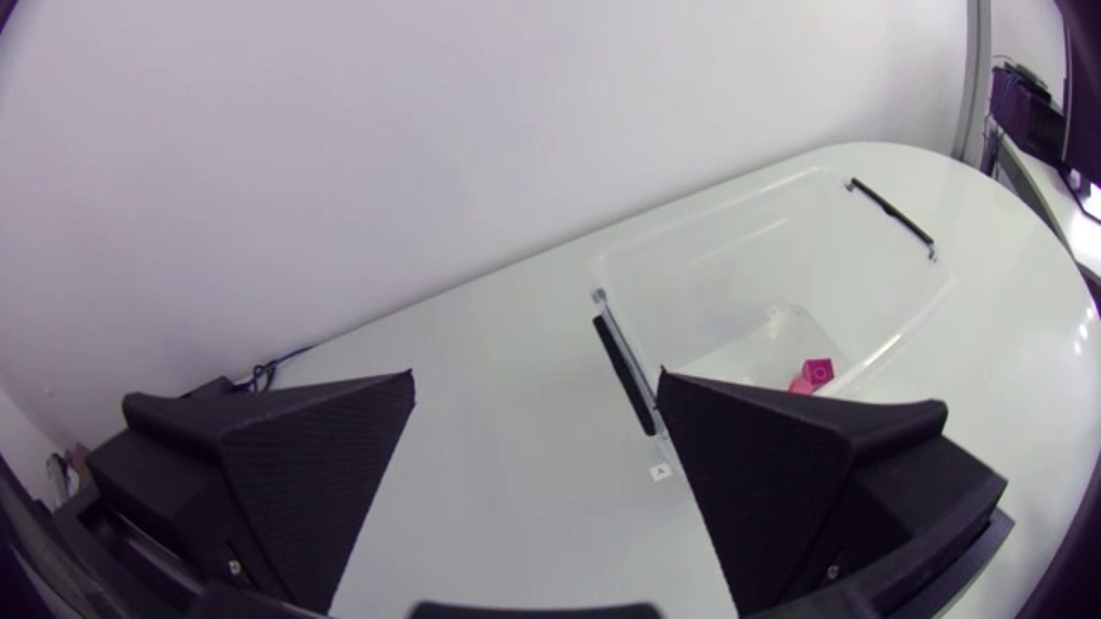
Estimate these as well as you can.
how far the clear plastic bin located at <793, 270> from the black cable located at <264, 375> Best guess: 84.4 centimeters.
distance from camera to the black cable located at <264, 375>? 58.3 centimeters from the camera.
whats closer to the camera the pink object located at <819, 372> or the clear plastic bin The pink object is closer.
